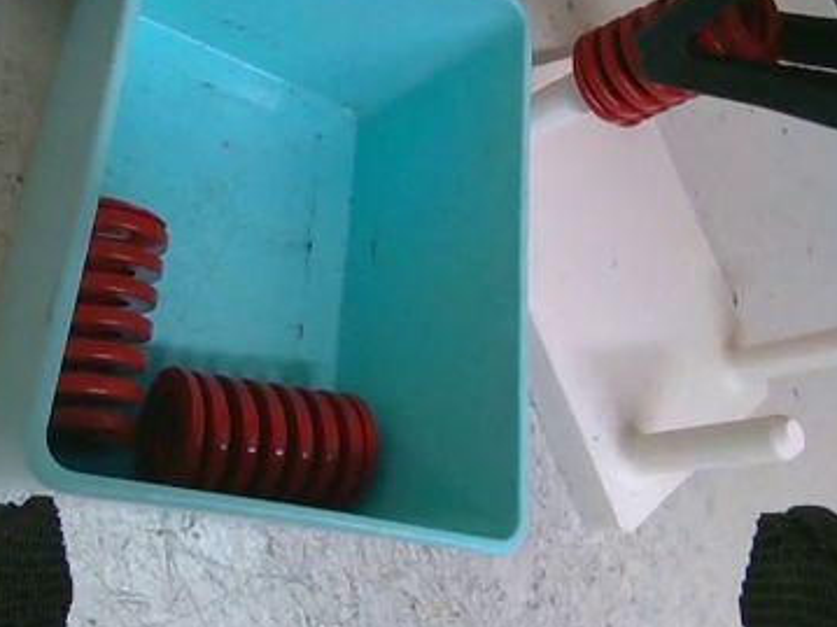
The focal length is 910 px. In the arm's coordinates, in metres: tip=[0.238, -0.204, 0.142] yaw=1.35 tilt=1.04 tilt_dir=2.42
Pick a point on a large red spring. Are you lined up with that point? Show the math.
Large red spring: at (616, 89)
Where the gripper would land, going straight down: (16, 597)
Gap right in the image ≈ 0.131 m
Gap up in the image ≈ 0.143 m
Image right, in the arm's axes = (cos(yaw), sin(yaw)) = (cos(1.35), sin(1.35)) = (0.219, 0.976)
Image up, in the arm's axes = (-sin(yaw), cos(yaw)) = (-0.976, 0.219)
Move = gap right × image right + gap up × image up = 0.131 × (0.219, 0.976) + 0.143 × (-0.976, 0.219) = (-0.111, 0.159) m
New position = tip + move = (0.238, -0.204) + (-0.111, 0.159) = (0.127, -0.045) m
Length of the move = √((-0.111)² + 0.159²) = 0.194 m
Lined up (within 0.02 m)? 0.194 ≥ 0.02, so no
